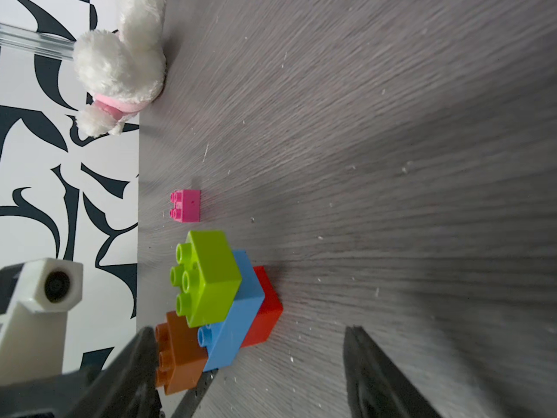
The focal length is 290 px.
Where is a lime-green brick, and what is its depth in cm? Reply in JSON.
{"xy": [204, 274], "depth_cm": 12.9}
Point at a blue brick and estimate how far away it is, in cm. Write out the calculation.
Pixel: (219, 337)
Opposite edges: (207, 370), (251, 266)
Apparent size = √((251 - 207)² + (370 - 266)²) = 113 px
Physical size ≈ 6.4 cm
Depth = focal length × physical size / apparent size = 290 × 6.4 / 113 = 16.4 cm
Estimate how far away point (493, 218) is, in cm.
8.4
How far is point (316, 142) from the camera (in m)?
0.151
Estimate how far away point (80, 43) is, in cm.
32.8
